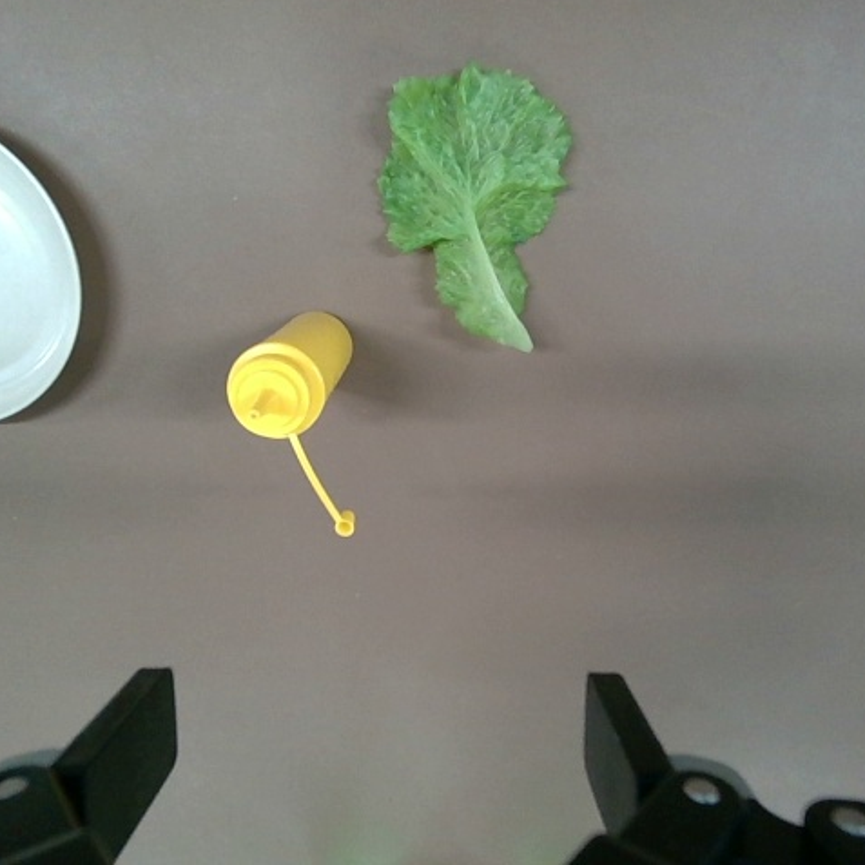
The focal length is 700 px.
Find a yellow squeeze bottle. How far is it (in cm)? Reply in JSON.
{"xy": [280, 383], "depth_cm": 32.7}
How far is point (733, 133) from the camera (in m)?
0.43
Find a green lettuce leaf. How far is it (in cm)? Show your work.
Pixel: (470, 180)
Opposite edges: (445, 303), (492, 70)
Apparent size = √((492 − 445)² + (303 − 70)²) = 238 px
Physical size ≈ 14.0 cm
Distance from the camera = focal length × physical size / apparent size = 700 × 14.0 / 238 = 41.2 cm
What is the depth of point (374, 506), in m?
0.51
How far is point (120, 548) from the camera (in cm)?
51.9
